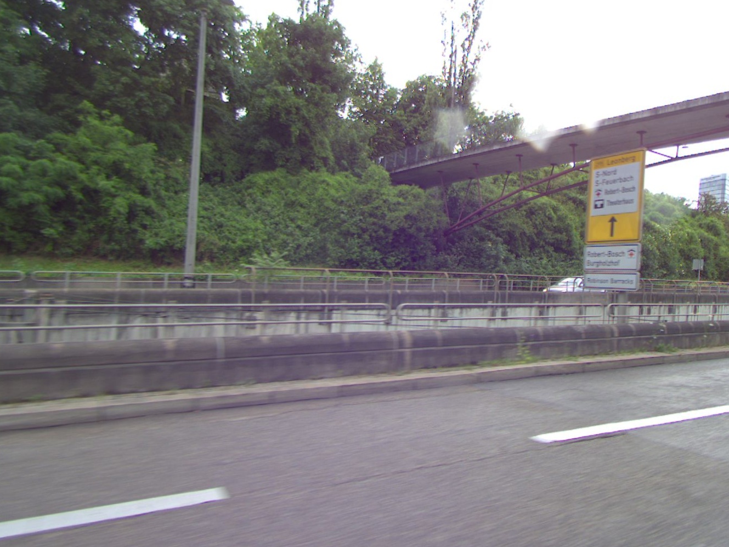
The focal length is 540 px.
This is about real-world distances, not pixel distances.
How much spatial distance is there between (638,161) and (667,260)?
3801cm

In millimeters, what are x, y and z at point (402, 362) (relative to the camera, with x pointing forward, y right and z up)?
(8403, 599, -1337)

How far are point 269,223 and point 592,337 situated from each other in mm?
20411

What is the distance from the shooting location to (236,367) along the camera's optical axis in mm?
7232

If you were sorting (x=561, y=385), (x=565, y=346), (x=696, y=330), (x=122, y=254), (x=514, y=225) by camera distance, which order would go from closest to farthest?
(x=561, y=385)
(x=565, y=346)
(x=696, y=330)
(x=122, y=254)
(x=514, y=225)

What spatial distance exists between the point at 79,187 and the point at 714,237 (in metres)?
54.6

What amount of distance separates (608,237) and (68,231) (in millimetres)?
21687

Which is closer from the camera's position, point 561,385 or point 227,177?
point 561,385

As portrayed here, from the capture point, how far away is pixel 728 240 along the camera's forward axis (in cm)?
5715

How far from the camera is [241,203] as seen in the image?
2968 cm

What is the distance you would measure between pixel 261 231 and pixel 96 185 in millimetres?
7238

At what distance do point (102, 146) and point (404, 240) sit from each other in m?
15.1

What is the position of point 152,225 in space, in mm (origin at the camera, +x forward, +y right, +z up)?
(24992, -9331, 2061)

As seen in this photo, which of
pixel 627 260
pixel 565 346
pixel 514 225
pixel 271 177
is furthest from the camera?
pixel 514 225

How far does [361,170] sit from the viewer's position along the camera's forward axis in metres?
31.1

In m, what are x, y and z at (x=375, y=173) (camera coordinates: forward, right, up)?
(30.58, 0.68, 5.45)

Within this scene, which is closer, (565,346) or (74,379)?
(74,379)

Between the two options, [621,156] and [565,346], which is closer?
[565,346]

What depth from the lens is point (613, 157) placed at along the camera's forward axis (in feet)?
39.3

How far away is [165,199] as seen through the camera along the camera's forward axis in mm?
26580

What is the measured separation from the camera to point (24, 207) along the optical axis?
2292cm

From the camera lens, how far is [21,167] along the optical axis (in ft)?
77.0

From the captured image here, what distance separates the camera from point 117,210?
23.8 meters
